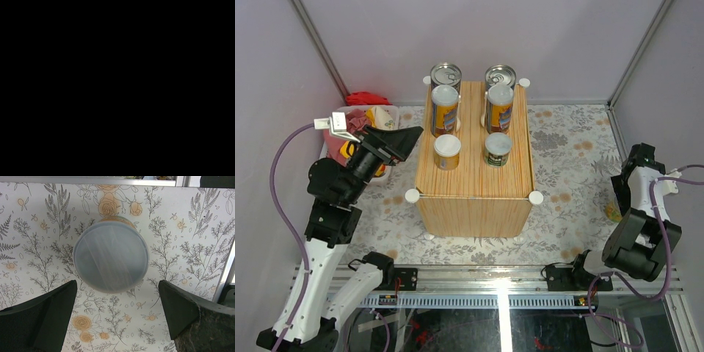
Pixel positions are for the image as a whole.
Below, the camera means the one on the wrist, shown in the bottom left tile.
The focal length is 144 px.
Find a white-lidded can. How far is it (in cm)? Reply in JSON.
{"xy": [111, 261], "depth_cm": 13.9}
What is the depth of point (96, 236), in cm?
13.1
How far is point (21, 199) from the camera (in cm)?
19.9
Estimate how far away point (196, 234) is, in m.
0.213
